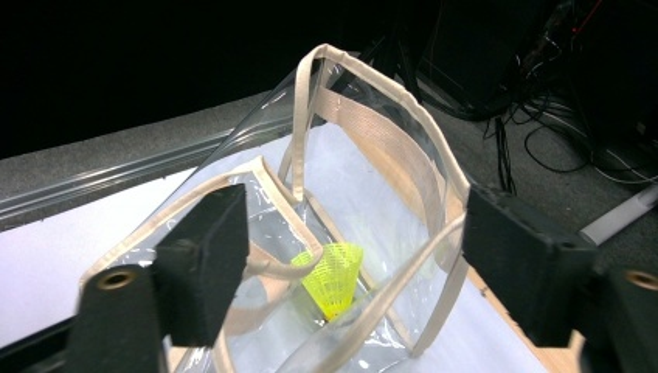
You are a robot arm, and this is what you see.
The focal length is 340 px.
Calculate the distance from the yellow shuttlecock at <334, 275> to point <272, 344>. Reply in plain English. It comes to 0.3 ft.
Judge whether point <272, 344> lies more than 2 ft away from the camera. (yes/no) No.
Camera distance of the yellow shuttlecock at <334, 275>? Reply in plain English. The camera is 0.9 ft from the yellow shuttlecock at <334, 275>.
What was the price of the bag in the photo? The photo can't show that.
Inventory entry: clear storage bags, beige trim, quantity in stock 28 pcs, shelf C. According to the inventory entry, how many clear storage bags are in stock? 28 pcs
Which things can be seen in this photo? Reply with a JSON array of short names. ["clear bag with beige trim", "yellow shuttlecock", "black gripper fingers", "white work surface", "metal rail", "cables", "grey floor"]
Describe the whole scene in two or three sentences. A transparent bag with beige edging stands open on a white surface between two black gripper fingers, with a yellow shuttlecock inside it. Behind it are a metal rail, a grey floor and a tangle of cables in a dark area.
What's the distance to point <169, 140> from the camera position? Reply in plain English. 4.1 ft from the camera.
